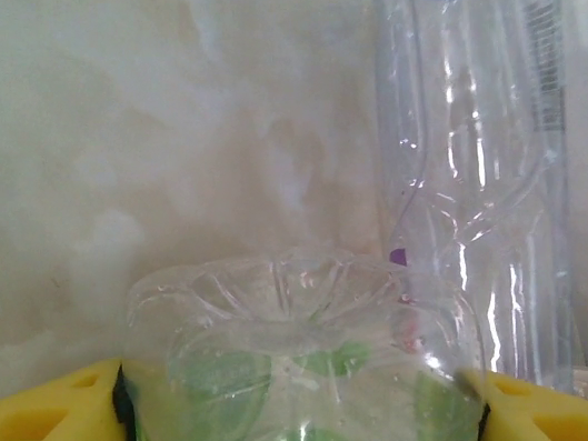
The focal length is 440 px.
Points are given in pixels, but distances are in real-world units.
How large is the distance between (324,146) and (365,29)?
0.045 meters

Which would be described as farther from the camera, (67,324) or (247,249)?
(247,249)

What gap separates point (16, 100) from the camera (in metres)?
0.088

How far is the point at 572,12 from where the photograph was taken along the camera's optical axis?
0.674 ft

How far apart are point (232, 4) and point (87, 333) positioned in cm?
9.1

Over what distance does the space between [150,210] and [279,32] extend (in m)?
0.065

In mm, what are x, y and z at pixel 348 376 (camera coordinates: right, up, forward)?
(9, -26, 72)

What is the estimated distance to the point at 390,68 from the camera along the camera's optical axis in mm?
155

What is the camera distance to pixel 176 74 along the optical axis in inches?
4.30

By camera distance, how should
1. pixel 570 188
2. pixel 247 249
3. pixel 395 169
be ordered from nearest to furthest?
pixel 247 249 < pixel 395 169 < pixel 570 188

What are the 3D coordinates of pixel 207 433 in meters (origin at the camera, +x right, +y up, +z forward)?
(-0.014, -0.034, 0.068)

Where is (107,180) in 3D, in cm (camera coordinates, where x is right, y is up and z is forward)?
(-4.3, 0.9, 10.0)

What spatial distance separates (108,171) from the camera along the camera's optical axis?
0.328 feet

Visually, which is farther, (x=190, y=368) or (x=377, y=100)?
(x=377, y=100)

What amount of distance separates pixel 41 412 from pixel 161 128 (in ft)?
0.218

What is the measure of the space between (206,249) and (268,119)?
0.042 meters

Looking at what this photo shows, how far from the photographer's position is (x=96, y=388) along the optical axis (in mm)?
77

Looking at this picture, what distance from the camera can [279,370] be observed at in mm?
71

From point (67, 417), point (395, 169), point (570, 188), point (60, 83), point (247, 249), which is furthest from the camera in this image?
point (570, 188)

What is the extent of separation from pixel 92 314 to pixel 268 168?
60 millimetres

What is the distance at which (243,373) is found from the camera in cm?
7.0

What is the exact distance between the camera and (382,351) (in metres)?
0.076

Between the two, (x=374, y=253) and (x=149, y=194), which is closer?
(x=149, y=194)
